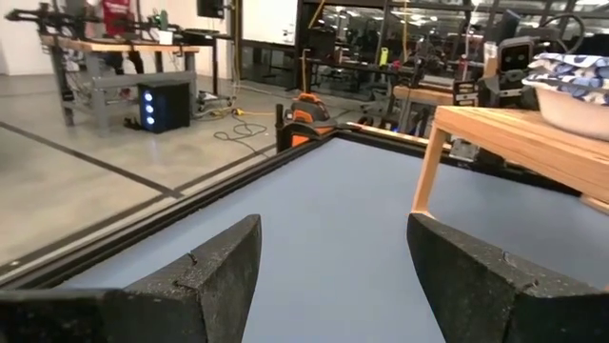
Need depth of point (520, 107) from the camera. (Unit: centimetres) 48.0 centimetres
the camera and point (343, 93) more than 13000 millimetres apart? Nope
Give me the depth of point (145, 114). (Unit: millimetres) 3477 millimetres
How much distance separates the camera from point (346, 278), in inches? 13.3 inches
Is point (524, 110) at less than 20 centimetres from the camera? Nope
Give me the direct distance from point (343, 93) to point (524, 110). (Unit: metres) 5.097 metres
